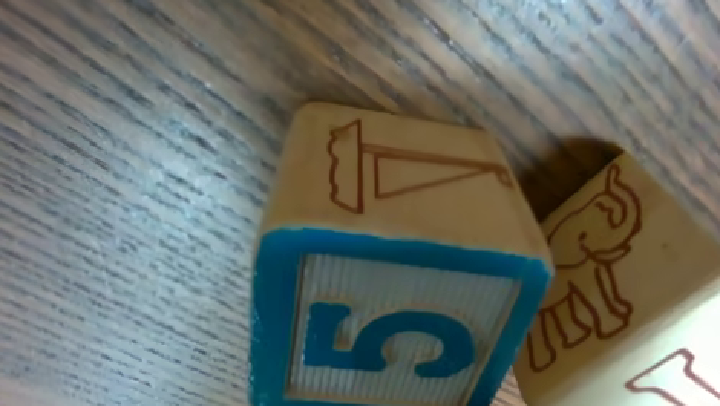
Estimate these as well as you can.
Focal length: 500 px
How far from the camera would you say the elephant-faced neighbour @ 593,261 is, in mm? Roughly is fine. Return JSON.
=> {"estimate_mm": 64}
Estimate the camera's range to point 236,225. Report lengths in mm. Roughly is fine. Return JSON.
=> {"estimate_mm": 83}
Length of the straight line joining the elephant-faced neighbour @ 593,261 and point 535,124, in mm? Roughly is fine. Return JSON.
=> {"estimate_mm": 22}
